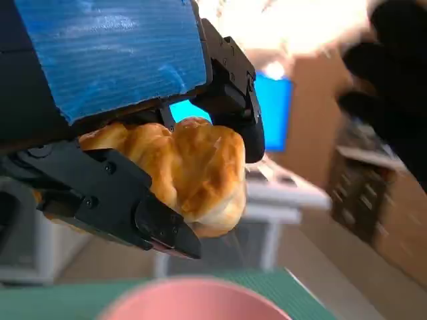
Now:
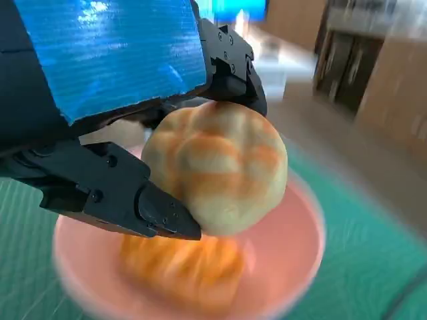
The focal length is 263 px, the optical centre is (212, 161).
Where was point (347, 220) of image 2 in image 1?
out of view
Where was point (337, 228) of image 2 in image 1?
out of view
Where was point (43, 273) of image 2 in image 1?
out of view
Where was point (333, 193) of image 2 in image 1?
out of view
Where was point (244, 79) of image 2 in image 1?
on the gripper
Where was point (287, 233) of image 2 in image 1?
out of view
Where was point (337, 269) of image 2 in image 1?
out of view
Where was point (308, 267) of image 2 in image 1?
out of view
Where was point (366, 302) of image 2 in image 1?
out of view
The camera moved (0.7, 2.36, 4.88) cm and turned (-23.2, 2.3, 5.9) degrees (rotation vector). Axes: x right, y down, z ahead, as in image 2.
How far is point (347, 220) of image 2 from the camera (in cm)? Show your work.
Same point in image 1: out of view, so can't triangulate
Estimated depth: about 34.2 cm
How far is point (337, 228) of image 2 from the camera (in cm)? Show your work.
Same point in image 1: out of view, so can't triangulate
Estimated depth: about 32.8 cm
